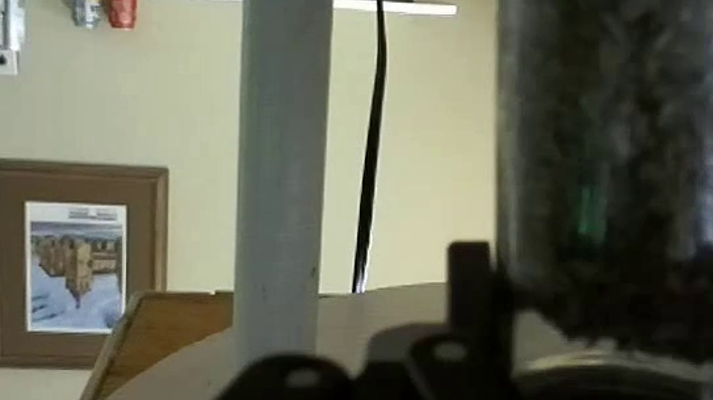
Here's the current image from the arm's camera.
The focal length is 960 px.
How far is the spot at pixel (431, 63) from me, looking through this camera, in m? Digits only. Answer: 2.401
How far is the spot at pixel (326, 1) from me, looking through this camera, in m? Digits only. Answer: 0.308
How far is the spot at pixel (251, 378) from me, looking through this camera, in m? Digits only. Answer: 0.119
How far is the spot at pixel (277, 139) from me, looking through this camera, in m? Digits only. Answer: 0.307
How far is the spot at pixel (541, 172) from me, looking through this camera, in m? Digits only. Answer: 0.136
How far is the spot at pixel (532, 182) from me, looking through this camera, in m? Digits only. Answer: 0.138
